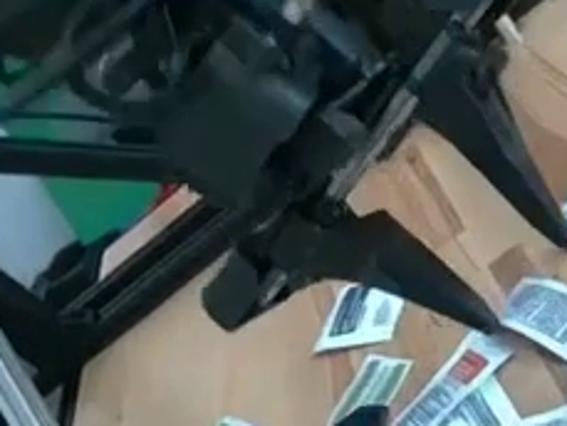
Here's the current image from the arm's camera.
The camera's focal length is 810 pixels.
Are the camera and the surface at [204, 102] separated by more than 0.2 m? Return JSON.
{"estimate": true}
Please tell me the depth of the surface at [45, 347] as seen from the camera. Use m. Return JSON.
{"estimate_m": 0.66}
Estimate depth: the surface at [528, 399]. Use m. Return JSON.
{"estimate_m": 0.31}
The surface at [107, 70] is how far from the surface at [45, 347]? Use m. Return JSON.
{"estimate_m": 0.44}
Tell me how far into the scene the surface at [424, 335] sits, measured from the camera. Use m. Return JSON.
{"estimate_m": 0.39}
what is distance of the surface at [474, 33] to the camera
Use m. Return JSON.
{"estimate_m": 0.29}
